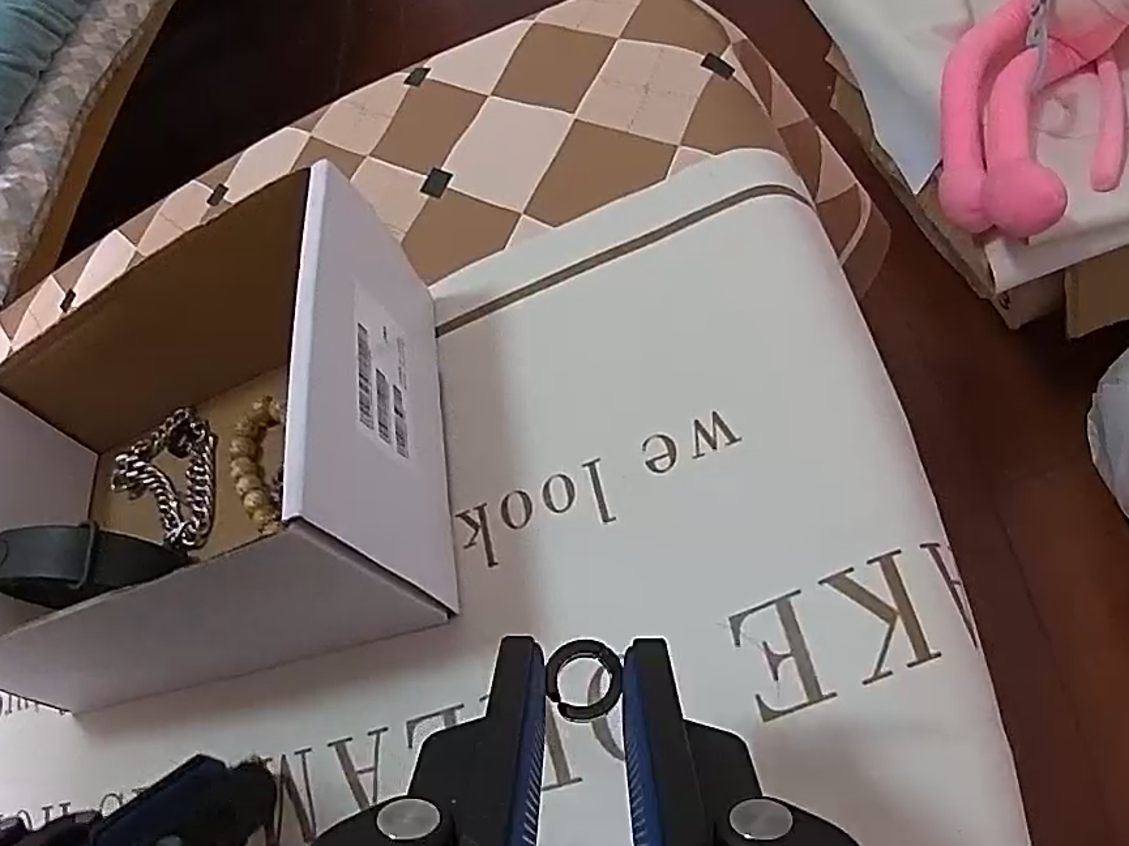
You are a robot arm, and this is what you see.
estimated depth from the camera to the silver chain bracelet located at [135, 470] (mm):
286
